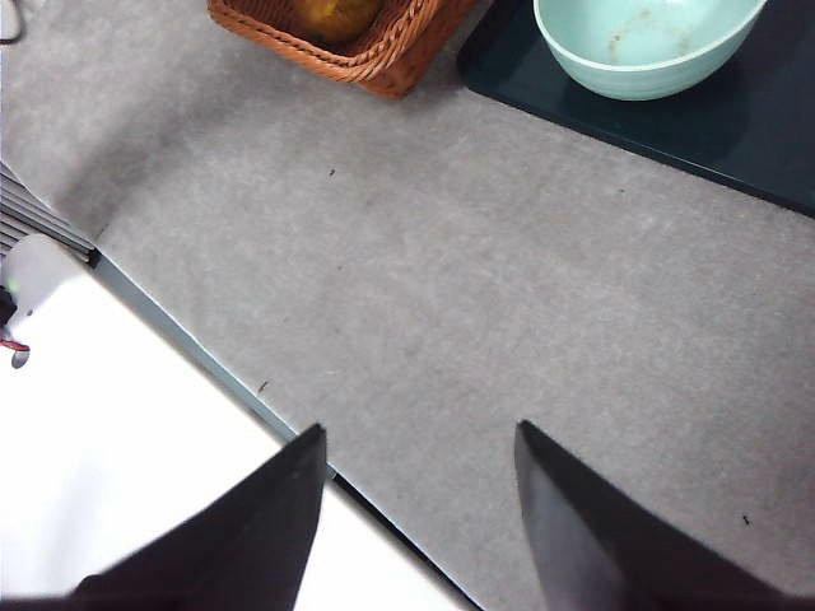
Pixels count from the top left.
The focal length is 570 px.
Does the dark teal slab at pixel (740, 130) appear to the left of the jaws?
a) No
b) Yes
=> a)
In the photo, do the fingertips sit to the right or to the left of the teal bowl at pixel (629, 50)?
a) right
b) left
=> b)
